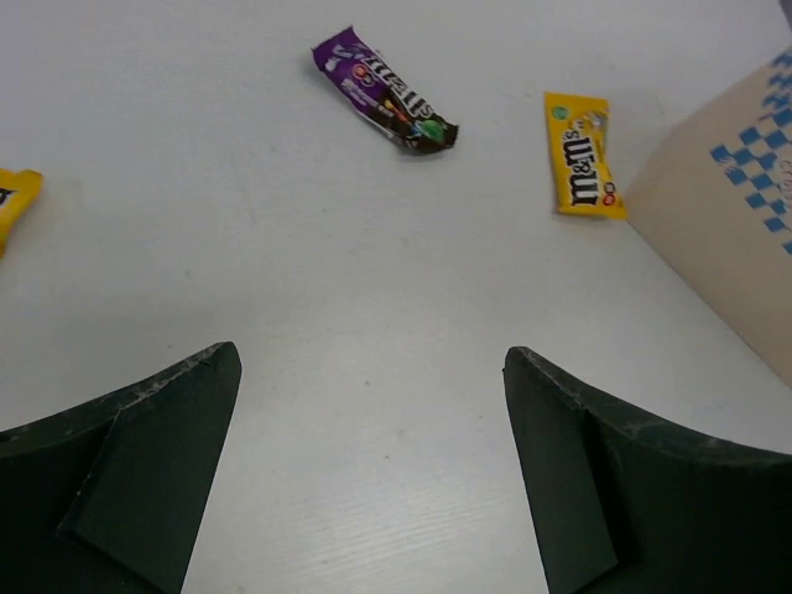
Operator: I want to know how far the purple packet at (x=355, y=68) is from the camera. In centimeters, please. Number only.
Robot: 39.6
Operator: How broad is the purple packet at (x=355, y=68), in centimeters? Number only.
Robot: 4.3
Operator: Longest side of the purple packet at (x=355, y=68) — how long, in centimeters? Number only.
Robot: 12.9
